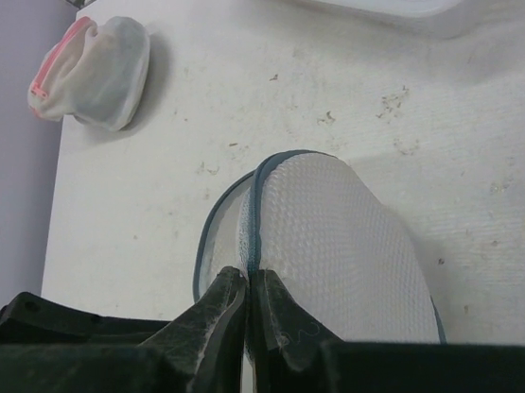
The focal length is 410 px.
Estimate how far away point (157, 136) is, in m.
0.586
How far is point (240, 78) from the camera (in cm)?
51.6
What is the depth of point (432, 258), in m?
0.351
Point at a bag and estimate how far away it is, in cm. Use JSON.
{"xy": [87, 84], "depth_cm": 54.1}
